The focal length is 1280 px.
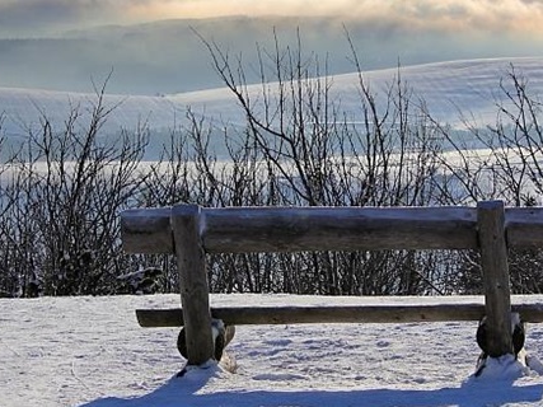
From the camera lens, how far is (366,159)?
1643cm

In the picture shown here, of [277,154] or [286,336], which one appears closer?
[286,336]

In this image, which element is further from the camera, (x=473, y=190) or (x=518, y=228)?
(x=473, y=190)

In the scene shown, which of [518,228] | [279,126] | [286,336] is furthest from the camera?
[279,126]

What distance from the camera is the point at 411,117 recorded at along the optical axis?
19.8 metres

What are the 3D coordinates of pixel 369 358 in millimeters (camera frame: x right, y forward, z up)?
(607, 7893, -959)

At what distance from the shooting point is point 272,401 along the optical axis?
256 inches

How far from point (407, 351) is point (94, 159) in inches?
452

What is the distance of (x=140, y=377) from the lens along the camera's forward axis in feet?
24.3

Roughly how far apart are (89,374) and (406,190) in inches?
385

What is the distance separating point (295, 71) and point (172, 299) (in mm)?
7548

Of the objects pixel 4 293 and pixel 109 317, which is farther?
pixel 4 293

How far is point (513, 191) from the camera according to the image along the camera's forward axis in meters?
16.6

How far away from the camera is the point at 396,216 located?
6.87m

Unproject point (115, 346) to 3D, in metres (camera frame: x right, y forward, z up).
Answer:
(-1.01, 8.32, -0.93)

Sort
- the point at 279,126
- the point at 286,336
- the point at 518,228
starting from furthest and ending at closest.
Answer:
the point at 279,126 > the point at 286,336 > the point at 518,228

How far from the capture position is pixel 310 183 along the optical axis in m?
16.3

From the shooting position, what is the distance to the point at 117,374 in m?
7.49

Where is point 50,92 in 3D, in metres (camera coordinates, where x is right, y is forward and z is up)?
(-7.22, 42.14, 3.64)

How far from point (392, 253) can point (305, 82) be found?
2.59 metres

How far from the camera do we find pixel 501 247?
678 centimetres

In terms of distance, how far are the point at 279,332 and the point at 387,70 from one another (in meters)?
39.7

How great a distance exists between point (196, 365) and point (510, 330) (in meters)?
1.76
